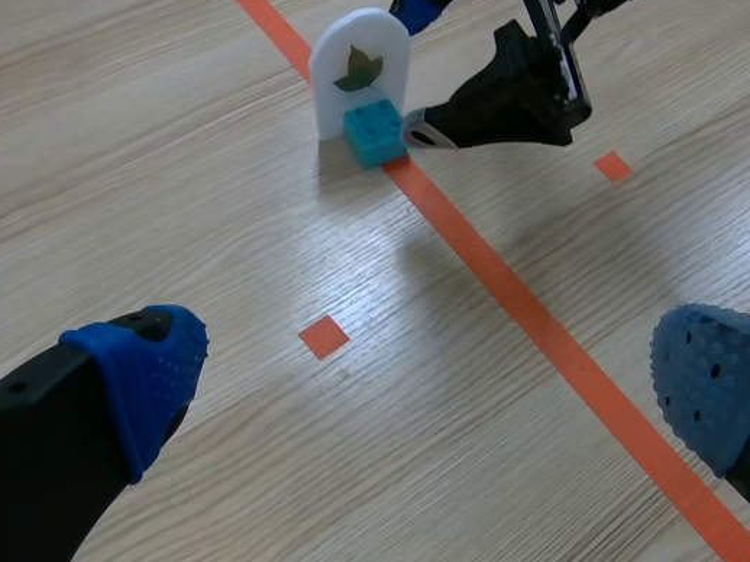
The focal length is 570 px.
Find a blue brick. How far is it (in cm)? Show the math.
Position in the image: (371, 125)
Edge pixels: (366, 106), (384, 161)
Apparent span = sqrt((384 - 366)**2 + (161 - 106)**2) = 58 px
Physical span ~ 3.5 cm
Distance = focal length * physical span / apparent span = 570 * 3.5 / 58 = 34.4 cm
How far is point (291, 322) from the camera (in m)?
0.31
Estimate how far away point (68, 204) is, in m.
0.34
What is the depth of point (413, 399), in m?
0.29
